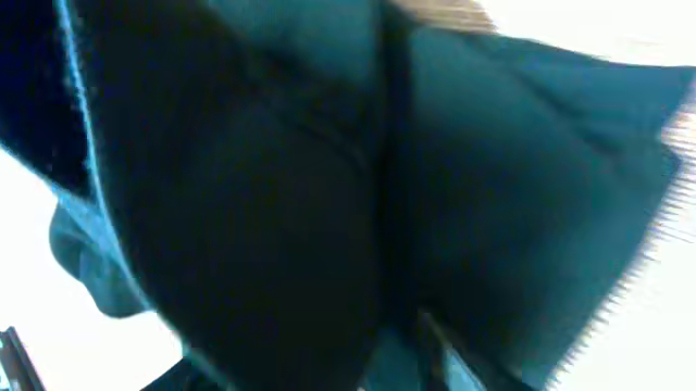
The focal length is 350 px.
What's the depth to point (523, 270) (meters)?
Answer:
It's 0.106 m away.
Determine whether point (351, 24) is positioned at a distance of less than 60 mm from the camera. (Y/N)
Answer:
N
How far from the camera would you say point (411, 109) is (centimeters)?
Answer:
It's about 11.6 cm away.
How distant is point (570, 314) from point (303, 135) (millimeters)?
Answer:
98 mm or so.
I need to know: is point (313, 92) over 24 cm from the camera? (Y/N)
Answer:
N
